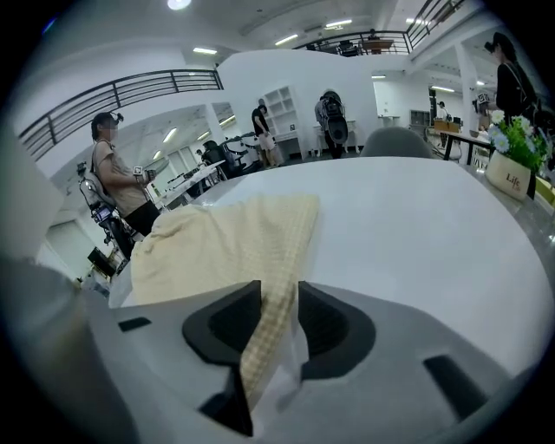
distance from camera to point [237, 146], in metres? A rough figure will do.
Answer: 3.01 m
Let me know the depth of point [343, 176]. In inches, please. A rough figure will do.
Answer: 10 in
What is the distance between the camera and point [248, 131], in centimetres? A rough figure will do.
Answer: 360 cm
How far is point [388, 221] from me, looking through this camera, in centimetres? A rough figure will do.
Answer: 13 cm
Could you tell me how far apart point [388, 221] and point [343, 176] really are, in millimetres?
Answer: 167 mm
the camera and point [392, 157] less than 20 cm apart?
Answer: no
